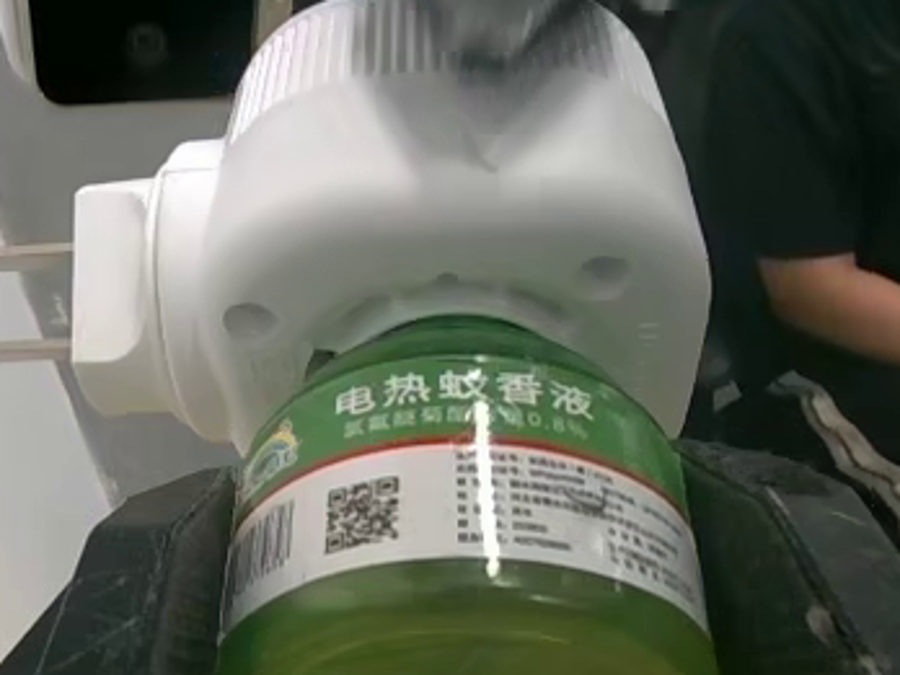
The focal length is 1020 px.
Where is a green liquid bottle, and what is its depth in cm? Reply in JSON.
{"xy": [464, 629], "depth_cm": 7.3}
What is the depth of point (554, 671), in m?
0.077
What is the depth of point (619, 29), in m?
0.106
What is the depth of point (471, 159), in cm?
9.2
